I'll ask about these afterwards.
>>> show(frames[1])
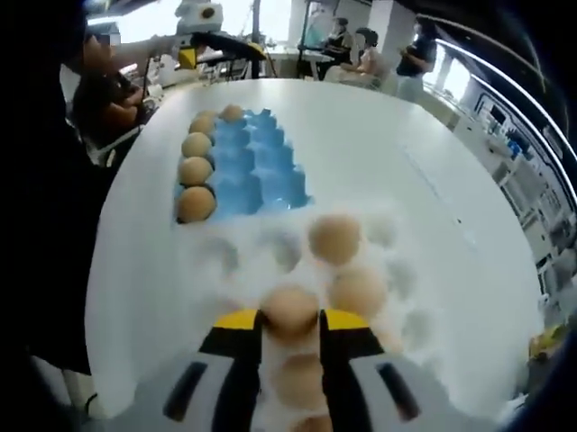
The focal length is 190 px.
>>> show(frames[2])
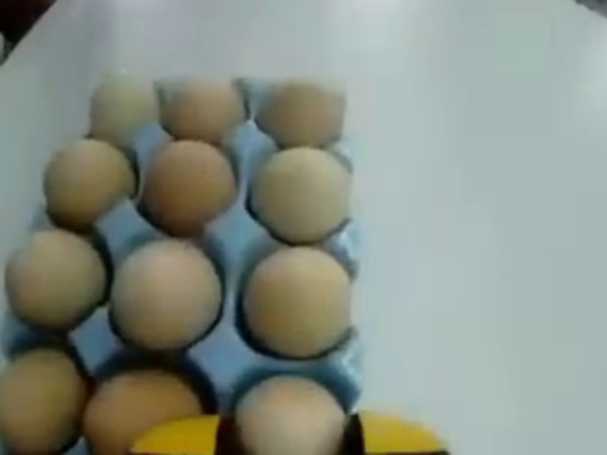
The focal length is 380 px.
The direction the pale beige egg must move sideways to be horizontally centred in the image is right.
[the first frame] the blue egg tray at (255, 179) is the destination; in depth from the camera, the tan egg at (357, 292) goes farther
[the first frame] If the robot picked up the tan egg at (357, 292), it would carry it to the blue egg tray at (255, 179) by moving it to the left in the frame.
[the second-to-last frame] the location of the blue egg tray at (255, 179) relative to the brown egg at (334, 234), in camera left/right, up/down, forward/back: 6.9 cm left, 5.3 cm up and 4.2 cm forward
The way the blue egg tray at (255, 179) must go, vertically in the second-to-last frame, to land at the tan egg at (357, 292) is down.
